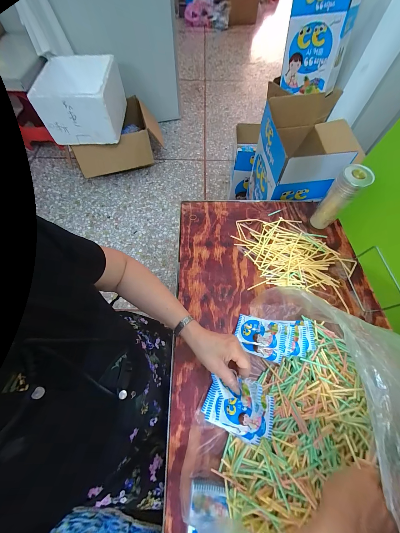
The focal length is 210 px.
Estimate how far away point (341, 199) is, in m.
0.515
